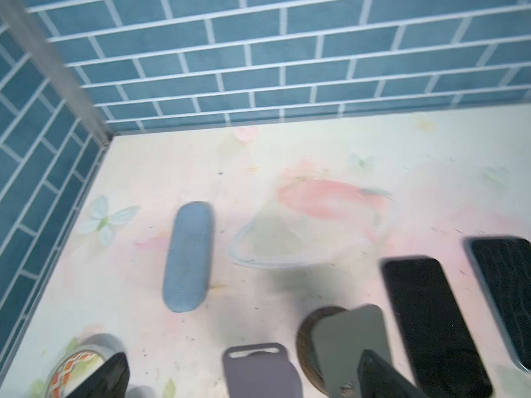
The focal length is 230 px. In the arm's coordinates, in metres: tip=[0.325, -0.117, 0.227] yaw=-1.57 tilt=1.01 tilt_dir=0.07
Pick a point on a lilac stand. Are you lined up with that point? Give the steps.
Lilac stand: at (262, 380)
Spot straight below the gripper: (254, 370)
Offset right in the image: about 0.006 m
Offset up in the image: about -0.007 m
Image right, in the arm's axes = (cos(yaw), sin(yaw)) = (cos(-1.57), sin(-1.57)) = (0.001, -1.000)
Image up, in the arm's axes = (-sin(yaw), cos(yaw)) = (1.000, 0.001)
Move = offset right * image right + offset up * image up = 0.006 * (0.001, -1.000) + (-0.007) * (1.000, 0.001) = (-0.007, -0.006) m
Target = tip + move = (0.325, -0.117) + (-0.007, -0.006) = (0.318, -0.123) m
Length of the move = sqrt((-0.007)^2 + (-0.006)^2) = 0.009 m
Lined up (within 0.02 m)? 0.009 < 0.02, so yes
